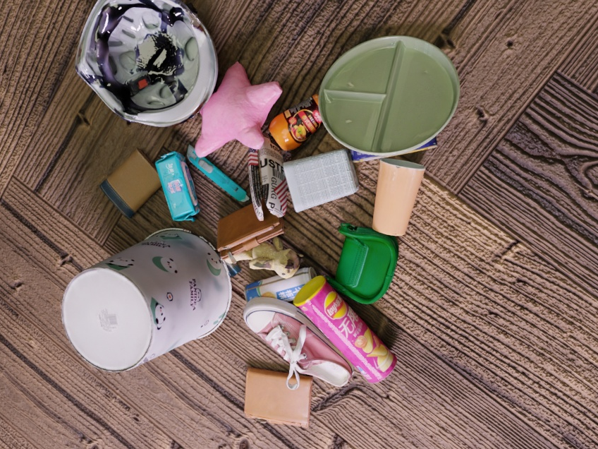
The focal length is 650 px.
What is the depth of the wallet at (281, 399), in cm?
127.2
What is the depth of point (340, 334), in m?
1.124
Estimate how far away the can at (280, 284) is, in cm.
121.7
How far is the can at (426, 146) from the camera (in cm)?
110.4
